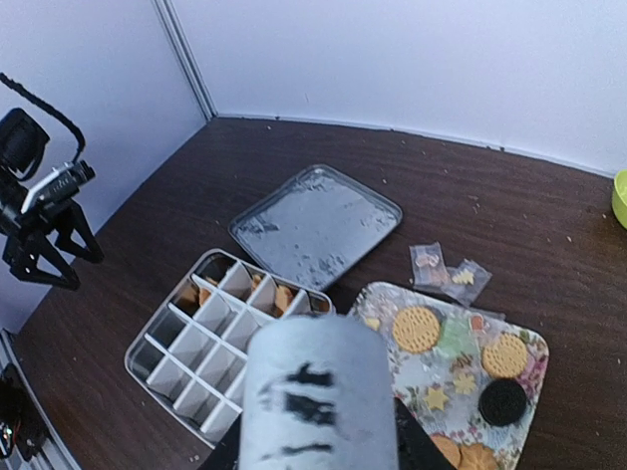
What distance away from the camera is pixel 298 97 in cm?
66.4

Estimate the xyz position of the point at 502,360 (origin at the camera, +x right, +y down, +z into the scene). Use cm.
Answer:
(18.2, 12.2, 27.5)

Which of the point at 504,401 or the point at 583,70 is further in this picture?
the point at 583,70

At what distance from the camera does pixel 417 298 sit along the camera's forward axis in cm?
34.1

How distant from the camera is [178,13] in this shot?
62.3cm

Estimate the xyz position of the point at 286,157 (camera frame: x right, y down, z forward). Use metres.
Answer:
(-0.048, -0.138, 0.593)

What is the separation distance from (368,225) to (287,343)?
0.377 metres

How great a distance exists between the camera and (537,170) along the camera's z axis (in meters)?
0.442

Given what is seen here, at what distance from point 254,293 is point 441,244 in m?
0.231

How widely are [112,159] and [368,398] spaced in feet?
2.455

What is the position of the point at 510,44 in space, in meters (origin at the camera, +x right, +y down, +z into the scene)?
(0.286, -0.278, 0.379)

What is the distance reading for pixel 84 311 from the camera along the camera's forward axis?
1.497 ft

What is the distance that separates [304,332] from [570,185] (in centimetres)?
52.3

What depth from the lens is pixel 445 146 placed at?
522 millimetres

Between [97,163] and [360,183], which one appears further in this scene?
[97,163]

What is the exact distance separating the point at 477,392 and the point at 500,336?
0.061m

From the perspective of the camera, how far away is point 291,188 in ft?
1.724

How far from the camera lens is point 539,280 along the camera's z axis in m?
0.330

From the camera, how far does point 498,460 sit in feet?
0.726

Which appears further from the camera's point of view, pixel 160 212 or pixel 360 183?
pixel 160 212

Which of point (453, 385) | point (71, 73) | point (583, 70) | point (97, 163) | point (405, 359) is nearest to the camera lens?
point (453, 385)

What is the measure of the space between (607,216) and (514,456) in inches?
14.06

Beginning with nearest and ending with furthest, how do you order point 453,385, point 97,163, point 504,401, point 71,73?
point 504,401 → point 453,385 → point 71,73 → point 97,163
